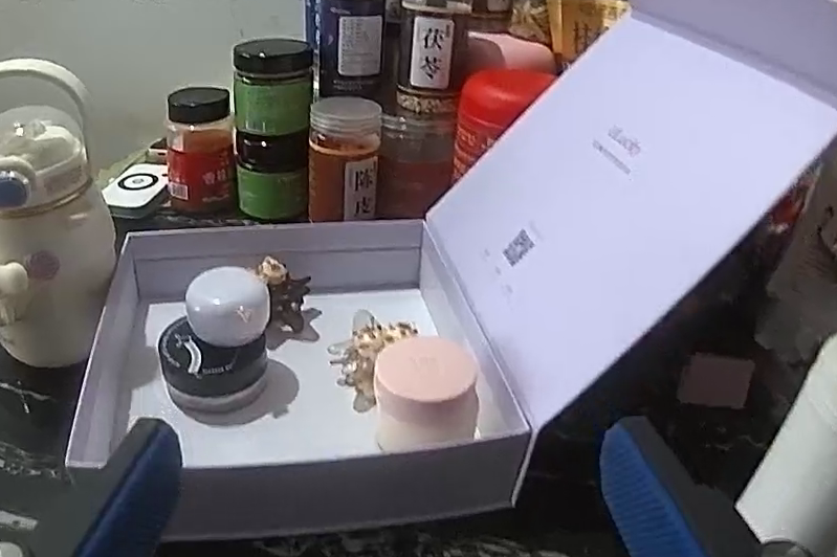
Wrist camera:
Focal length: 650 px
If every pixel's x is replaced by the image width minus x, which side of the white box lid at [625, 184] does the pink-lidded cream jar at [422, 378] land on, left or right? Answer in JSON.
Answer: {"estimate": "right"}
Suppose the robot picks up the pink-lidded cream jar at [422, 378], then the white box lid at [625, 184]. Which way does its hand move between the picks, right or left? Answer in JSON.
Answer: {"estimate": "right"}
